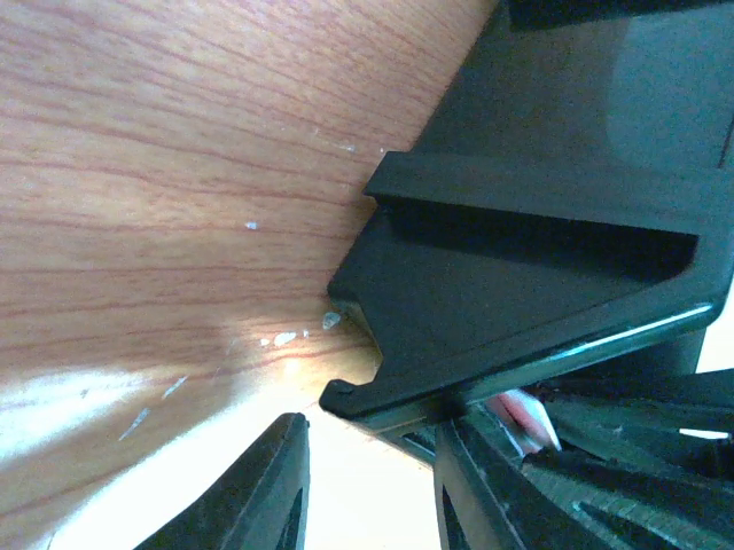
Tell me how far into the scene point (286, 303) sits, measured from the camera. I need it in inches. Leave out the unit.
4.1

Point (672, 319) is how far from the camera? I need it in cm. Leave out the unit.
6.6

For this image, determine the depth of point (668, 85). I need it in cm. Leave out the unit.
9.3

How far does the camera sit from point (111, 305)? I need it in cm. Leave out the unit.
7.4

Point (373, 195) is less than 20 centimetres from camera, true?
Yep.

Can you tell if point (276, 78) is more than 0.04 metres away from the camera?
Yep.

